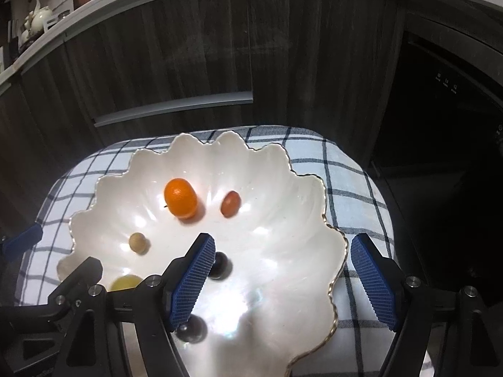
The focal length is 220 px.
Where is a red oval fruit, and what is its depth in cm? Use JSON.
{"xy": [231, 204], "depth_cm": 24.5}
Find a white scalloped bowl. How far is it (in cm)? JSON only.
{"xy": [221, 141], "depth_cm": 25.6}
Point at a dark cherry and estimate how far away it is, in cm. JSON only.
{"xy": [220, 265], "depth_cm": 18.7}
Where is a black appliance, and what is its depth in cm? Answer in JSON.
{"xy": [460, 179], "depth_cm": 34.3}
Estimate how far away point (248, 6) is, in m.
0.417
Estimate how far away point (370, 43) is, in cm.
50.2
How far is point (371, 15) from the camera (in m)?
0.441
